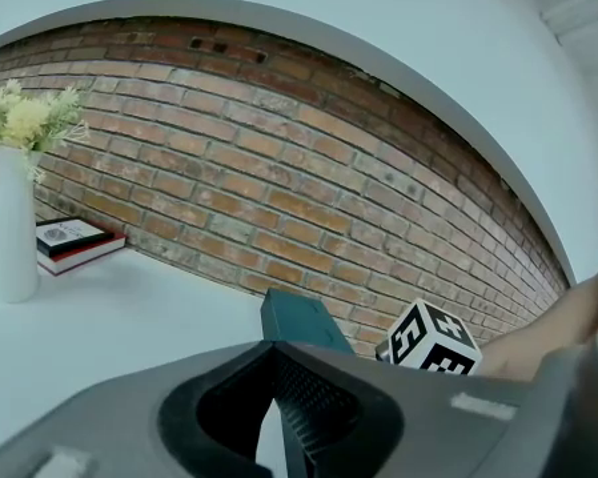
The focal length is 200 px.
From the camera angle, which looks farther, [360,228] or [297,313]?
[360,228]

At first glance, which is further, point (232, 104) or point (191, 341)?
point (232, 104)

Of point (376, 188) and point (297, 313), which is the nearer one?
point (297, 313)

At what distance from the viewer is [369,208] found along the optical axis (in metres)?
0.559

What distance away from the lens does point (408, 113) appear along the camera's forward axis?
525 millimetres

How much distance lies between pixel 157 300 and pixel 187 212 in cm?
24.4

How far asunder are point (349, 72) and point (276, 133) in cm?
28.5

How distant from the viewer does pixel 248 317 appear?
44.1 cm

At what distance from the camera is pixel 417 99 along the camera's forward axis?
46.5 centimetres

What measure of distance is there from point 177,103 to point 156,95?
0.077 metres

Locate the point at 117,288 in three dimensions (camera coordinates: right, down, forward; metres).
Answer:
(-0.363, 0.100, 0.302)

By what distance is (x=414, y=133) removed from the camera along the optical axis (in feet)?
1.771

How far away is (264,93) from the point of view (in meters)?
0.456

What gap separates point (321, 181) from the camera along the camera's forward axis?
52.3 cm

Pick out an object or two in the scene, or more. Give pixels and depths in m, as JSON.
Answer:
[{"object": "brick wall", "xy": [292, 195], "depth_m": 0.517}]

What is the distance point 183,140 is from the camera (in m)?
0.443

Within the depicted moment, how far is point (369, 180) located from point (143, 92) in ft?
2.257

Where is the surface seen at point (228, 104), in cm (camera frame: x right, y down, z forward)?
(-17.2, -35.3, 44.6)
